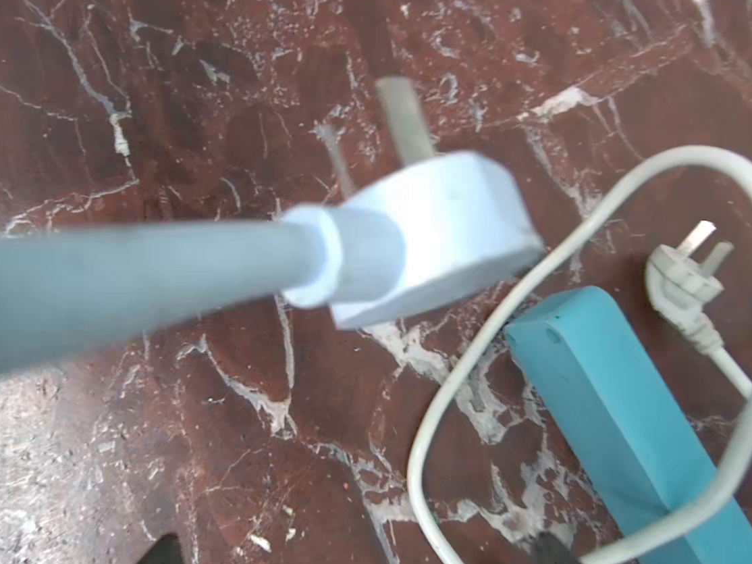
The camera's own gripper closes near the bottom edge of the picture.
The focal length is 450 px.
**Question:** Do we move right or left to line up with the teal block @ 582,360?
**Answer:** right

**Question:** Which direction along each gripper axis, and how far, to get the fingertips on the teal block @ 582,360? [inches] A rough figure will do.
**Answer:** 4 in to the right, 1 in down and 4 in forward

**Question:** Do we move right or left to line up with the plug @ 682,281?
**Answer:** right

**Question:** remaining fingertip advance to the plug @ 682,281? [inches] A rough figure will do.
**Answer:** 6 in

